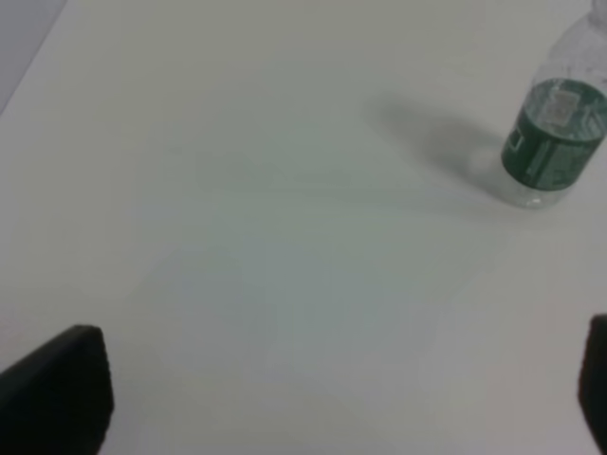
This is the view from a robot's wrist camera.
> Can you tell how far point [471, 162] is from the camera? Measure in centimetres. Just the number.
42.6
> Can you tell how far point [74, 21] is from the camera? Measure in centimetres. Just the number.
53.4
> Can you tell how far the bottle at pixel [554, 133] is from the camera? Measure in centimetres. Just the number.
34.6
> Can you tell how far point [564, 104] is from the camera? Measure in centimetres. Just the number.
33.6
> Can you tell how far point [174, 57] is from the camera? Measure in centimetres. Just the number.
50.2
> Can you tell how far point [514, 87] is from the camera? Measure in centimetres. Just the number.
48.4
